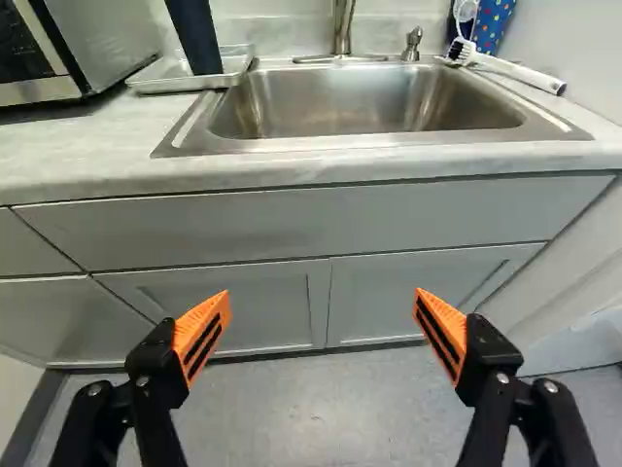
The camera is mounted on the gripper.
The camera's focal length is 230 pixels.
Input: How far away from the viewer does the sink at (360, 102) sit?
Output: 67.3 centimeters
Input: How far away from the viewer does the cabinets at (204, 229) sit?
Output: 36.3 centimeters
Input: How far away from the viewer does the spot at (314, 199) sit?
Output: 33.8 centimeters
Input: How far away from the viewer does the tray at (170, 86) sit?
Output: 46.1 centimeters
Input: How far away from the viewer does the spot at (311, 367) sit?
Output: 91.5 centimeters
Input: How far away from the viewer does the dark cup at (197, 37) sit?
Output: 46.4 centimeters
